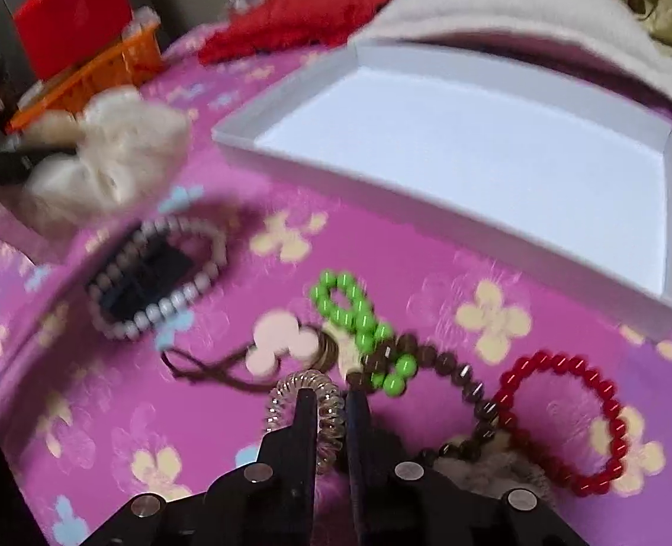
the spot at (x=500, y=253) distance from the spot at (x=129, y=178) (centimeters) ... 18.0
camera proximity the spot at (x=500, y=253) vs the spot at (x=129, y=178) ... spot at (x=129, y=178)
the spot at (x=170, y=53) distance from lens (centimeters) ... 64.3
